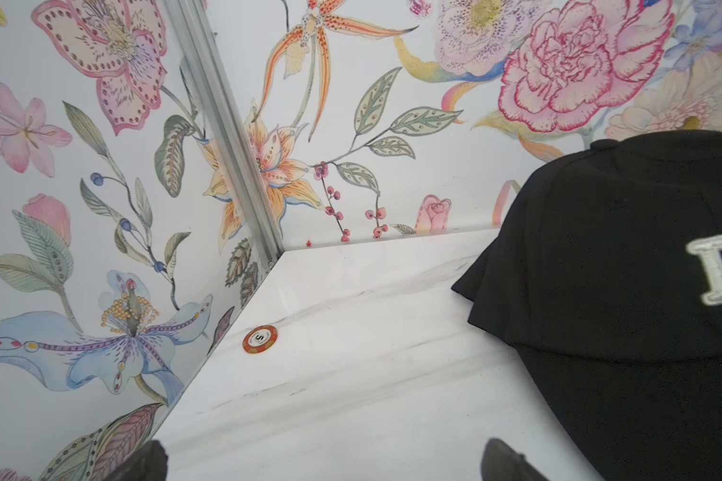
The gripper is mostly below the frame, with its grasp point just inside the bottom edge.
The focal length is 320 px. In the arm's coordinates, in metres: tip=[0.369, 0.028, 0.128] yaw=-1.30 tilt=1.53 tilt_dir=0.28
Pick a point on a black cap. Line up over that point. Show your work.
Black cap: at (626, 280)
Spot straight below the gripper: below the image
Error right in the image: about 0.170 m
Error up in the image: about 0.103 m
Image right, in the arm's axes = (cos(yaw), sin(yaw)) = (cos(-1.30), sin(-1.30)) = (0.267, -0.964)
Image up, in the arm's axes = (-sin(yaw), cos(yaw)) = (0.964, 0.267)
Move = error right * image right + error up * image up = 0.170 * (0.267, -0.964) + 0.103 * (0.964, 0.267) = (0.145, -0.136) m
Goal = tip + move = (0.369, 0.028) + (0.145, -0.136) = (0.514, -0.108) m
Length of the move = sqrt(0.145^2 + (-0.136)^2) = 0.199 m
Lined up before moving (within 0.02 m)? 0.199 >= 0.02, so no
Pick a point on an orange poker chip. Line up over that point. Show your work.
Orange poker chip: at (261, 338)
Spot straight below the gripper: below the image
Error right in the image: about -0.101 m
Error up in the image: about 0.217 m
Image right, in the arm's axes = (cos(yaw), sin(yaw)) = (cos(-1.30), sin(-1.30)) = (0.267, -0.964)
Image up, in the arm's axes = (-sin(yaw), cos(yaw)) = (0.964, 0.267)
Move = error right * image right + error up * image up = -0.101 * (0.267, -0.964) + 0.217 * (0.964, 0.267) = (0.182, 0.155) m
Goal = tip + move = (0.369, 0.028) + (0.182, 0.155) = (0.551, 0.183) m
Length of the move = sqrt(0.182^2 + 0.155^2) = 0.239 m
Lined up before moving (within 0.02 m)? 0.239 >= 0.02, so no
